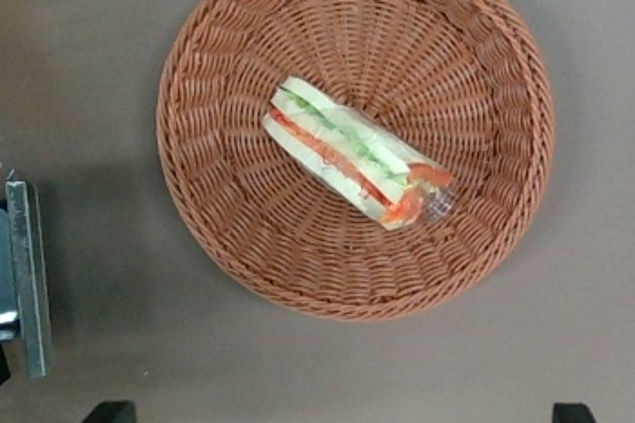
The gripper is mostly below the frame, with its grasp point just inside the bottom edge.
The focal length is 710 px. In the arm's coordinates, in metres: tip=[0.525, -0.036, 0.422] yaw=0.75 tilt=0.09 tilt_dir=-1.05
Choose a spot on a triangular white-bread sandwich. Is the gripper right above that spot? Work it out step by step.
Triangular white-bread sandwich: pixel (358, 149)
Where the gripper would land: (390, 149)
Gap right in the image ≈ -0.022 m
Gap up in the image ≈ -0.001 m
Image right, in the arm's axes = (cos(yaw), sin(yaw)) = (cos(0.75), sin(0.75)) = (0.732, 0.682)
Image up, in the arm's axes = (-sin(yaw), cos(yaw)) = (-0.682, 0.732)
Move = gap right × image right + gap up × image up = -0.022 × (0.732, 0.682) + (-0.001) × (-0.682, 0.732) = (-0.015, -0.016) m
Target = tip + move = (0.525, -0.036) + (-0.015, -0.016) = (0.510, -0.052) m
Distance to move = √((-0.015)² + (-0.016)²) = 0.022 m
Lined up (within 0.02 m)? 0.022 ≥ 0.02, so no
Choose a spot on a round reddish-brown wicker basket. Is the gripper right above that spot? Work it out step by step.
Round reddish-brown wicker basket: pixel (216, 69)
Where the gripper would land: (390, 149)
Gap right in the image ≈ -0.135 m
Gap up in the image ≈ 0.046 m
Image right, in the arm's axes = (cos(yaw), sin(yaw)) = (cos(0.75), sin(0.75)) = (0.732, 0.682)
Image up, in the arm's axes = (-sin(yaw), cos(yaw)) = (-0.682, 0.732)
Move = gap right × image right + gap up × image up = -0.135 × (0.732, 0.682) + 0.046 × (-0.682, 0.732) = (-0.130, -0.058) m
Target = tip + move = (0.525, -0.036) + (-0.130, -0.058) = (0.395, -0.094) m
Distance to move = √((-0.130)² + (-0.058)²) = 0.142 m
Lined up (within 0.02 m)? 0.142 ≥ 0.02, so no
